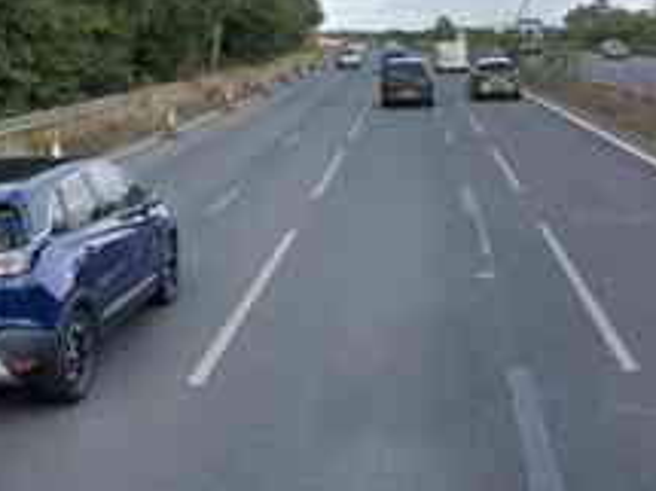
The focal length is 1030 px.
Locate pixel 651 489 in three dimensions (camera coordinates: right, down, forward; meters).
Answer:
(1.58, 1.19, 4.92)

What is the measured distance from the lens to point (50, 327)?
6.58 m

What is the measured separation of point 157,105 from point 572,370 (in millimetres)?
27449

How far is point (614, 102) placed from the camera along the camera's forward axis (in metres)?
28.5

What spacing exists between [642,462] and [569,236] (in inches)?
257

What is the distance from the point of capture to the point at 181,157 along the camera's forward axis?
73.6ft

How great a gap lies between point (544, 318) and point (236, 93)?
122 ft

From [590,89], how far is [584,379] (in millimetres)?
28593

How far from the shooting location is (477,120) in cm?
2903

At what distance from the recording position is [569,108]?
31534mm

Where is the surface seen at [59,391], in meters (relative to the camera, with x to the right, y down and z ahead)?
(-1.57, 0.87, 6.74)

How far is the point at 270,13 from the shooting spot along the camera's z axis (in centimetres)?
7940

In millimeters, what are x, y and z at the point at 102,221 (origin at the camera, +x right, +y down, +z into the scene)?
(-1553, -193, 7791)

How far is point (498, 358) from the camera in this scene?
23.6 feet

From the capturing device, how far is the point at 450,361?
7199 millimetres

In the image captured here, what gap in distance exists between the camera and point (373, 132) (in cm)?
2641
